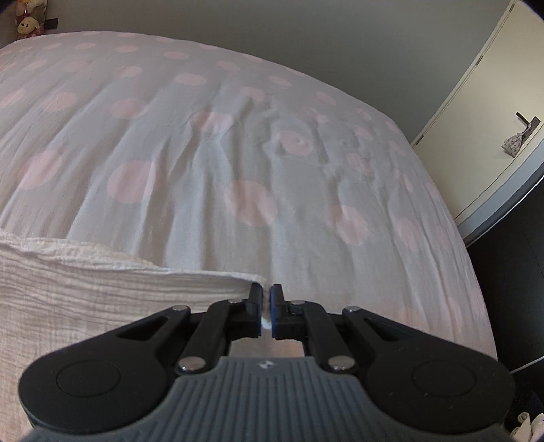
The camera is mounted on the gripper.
<question>i need the depth for the spot at pixel (88, 239)
Options: 15 centimeters | 22 centimeters | 11 centimeters | 31 centimeters</question>
<answer>22 centimeters</answer>
<question>i need the depth for the spot at pixel (416, 44)
Options: 183 centimeters | 116 centimeters | 290 centimeters | 73 centimeters</question>
<answer>116 centimeters</answer>
<question>i need the depth for the spot at pixel (110, 106)
Options: 20 centimeters | 34 centimeters</question>
<answer>34 centimeters</answer>
<question>i need the depth for the spot at pixel (344, 189)
Options: 42 centimeters | 83 centimeters | 21 centimeters</question>
<answer>42 centimeters</answer>
<question>i need the depth for the spot at pixel (358, 41)
Options: 559 centimeters | 261 centimeters | 122 centimeters | 1198 centimeters</question>
<answer>122 centimeters</answer>
<question>i need the depth for the spot at pixel (341, 246)
Options: 34 centimeters | 16 centimeters</question>
<answer>34 centimeters</answer>
